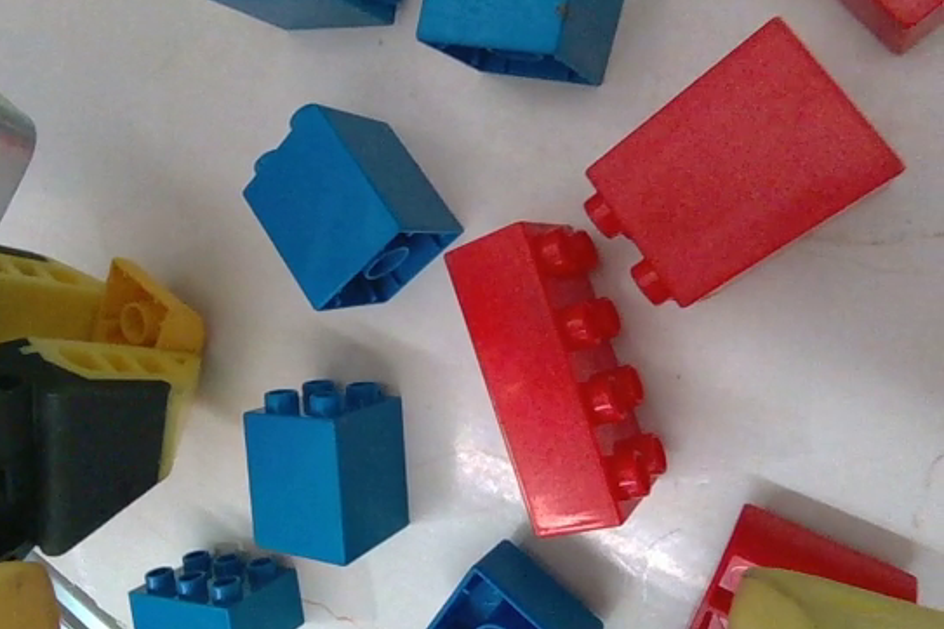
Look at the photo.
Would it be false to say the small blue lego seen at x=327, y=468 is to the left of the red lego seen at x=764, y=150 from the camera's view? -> no
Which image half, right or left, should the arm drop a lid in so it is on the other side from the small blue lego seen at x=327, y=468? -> right
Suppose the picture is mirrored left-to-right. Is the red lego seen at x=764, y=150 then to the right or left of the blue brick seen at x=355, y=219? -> left
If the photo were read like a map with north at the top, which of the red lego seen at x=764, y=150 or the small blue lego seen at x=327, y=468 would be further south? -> the small blue lego
